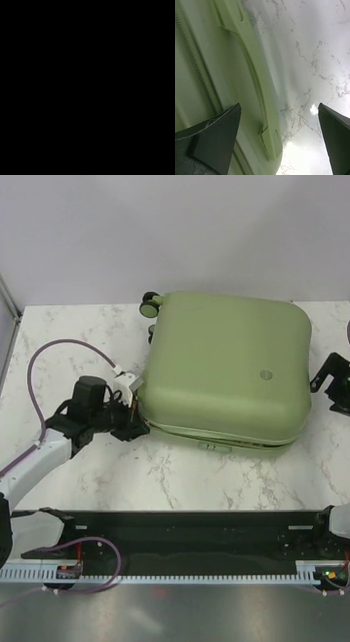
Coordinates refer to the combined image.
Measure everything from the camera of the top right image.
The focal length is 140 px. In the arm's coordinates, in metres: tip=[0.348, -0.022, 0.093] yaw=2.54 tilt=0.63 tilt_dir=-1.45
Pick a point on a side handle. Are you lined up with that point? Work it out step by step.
Side handle: pixel (256, 84)
Going straight down, the gripper lands at: (302, 81)
Error right in the picture ≈ -0.022 m
Error up in the picture ≈ 0.025 m (measured in the arm's xy plane; from this camera angle, the point appears below the landing spot)
Picture right, in the arm's axes = (cos(yaw), sin(yaw)) = (cos(2.54), sin(2.54)) = (-0.824, 0.566)
Picture up, in the arm's axes = (-sin(yaw), cos(yaw)) = (-0.566, -0.824)
Move = error right × picture right + error up × picture up = -0.022 × (-0.824, 0.566) + 0.025 × (-0.566, -0.824) = (0.004, -0.033) m
New position = tip + move = (0.348, -0.022) + (0.004, -0.033) = (0.352, -0.055) m
Length of the move = √(0.004² + (-0.033)²) = 0.033 m
Lined up (within 0.02 m)? 0.033 ≥ 0.02, so no
